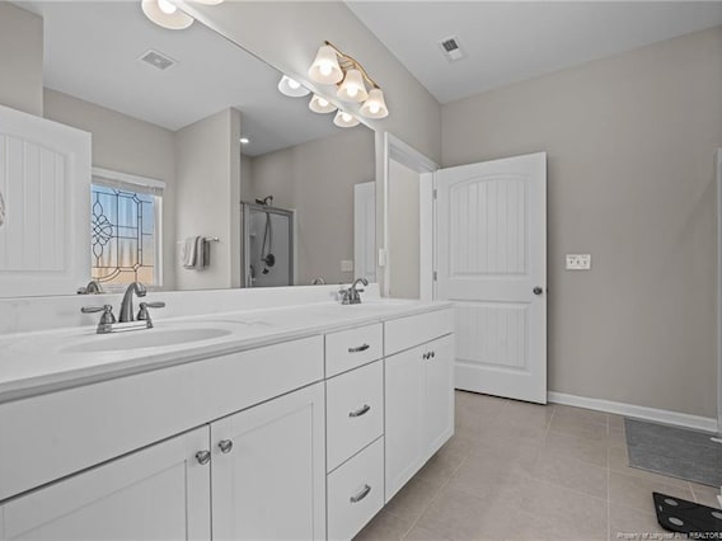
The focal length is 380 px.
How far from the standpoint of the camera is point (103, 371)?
0.67 metres

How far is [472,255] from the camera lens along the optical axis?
321 centimetres

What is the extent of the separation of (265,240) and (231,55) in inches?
30.9

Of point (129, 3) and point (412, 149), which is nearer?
point (129, 3)

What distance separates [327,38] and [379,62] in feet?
1.91

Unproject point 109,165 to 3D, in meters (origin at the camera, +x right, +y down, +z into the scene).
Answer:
(-0.81, -0.34, 1.20)

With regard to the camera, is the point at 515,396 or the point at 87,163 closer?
the point at 87,163

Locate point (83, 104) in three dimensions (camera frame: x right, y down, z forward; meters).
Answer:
(-0.85, -0.51, 1.15)

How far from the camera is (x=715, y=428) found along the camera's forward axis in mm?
2481

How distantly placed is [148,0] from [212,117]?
16.1 inches

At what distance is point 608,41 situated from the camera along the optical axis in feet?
8.83

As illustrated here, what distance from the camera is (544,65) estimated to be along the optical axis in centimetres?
297

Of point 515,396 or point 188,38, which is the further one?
point 515,396

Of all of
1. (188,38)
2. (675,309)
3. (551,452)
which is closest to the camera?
(188,38)

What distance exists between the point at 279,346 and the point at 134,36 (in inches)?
45.0

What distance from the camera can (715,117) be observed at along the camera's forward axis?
2520 millimetres

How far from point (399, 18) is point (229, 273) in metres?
1.96

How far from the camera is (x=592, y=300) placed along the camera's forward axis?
2910 millimetres

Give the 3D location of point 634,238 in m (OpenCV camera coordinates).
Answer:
(1.91, -0.23, 2.77)

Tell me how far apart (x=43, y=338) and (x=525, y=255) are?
2907mm

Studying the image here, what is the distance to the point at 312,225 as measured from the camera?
2.03 m

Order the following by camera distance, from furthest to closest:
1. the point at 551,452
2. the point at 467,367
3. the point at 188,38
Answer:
1. the point at 467,367
2. the point at 551,452
3. the point at 188,38

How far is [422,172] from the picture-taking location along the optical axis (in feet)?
11.3
